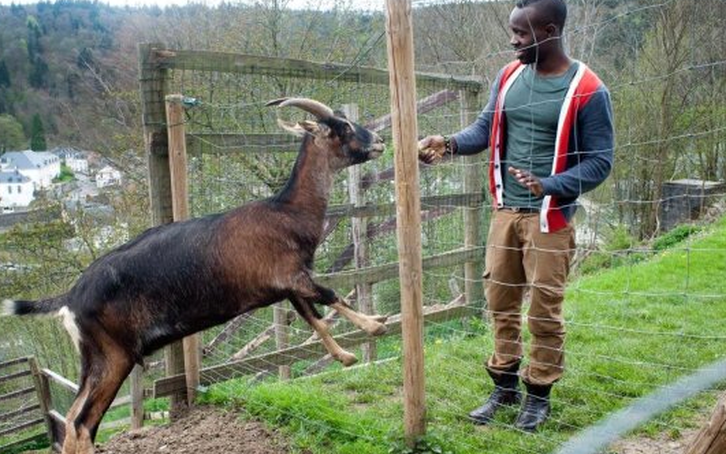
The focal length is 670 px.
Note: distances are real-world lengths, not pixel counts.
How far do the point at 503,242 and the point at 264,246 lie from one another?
4.68ft

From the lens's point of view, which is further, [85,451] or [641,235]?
[641,235]

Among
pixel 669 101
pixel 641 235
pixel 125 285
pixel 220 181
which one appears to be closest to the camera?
pixel 125 285

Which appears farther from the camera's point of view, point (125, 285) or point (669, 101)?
point (669, 101)

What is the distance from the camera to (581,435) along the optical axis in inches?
159

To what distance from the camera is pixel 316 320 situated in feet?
12.1

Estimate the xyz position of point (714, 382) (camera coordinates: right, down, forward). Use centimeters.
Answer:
(247, 109, 471)

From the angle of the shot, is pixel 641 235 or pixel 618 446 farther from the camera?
pixel 641 235

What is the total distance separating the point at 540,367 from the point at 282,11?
1117 centimetres

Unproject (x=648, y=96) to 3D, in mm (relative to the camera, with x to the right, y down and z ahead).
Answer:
(4774, -2181, 11249)

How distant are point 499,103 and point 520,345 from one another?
1.53 m

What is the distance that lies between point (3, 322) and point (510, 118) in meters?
18.8

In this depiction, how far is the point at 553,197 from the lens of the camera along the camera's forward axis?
366cm

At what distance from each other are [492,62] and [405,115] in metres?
11.0

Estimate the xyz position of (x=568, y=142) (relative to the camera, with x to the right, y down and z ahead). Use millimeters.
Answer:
(1105, -453, 3621)

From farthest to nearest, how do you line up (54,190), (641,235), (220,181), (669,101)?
(54,190) > (641,235) > (669,101) > (220,181)

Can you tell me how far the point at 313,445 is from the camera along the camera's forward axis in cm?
426

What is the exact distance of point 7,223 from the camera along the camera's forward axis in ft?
68.8

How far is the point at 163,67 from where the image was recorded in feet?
16.1

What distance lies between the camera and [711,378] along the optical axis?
15.3ft

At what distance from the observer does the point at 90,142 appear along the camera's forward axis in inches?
657

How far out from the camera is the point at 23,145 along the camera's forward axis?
28.2 m

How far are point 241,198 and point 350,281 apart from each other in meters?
1.40
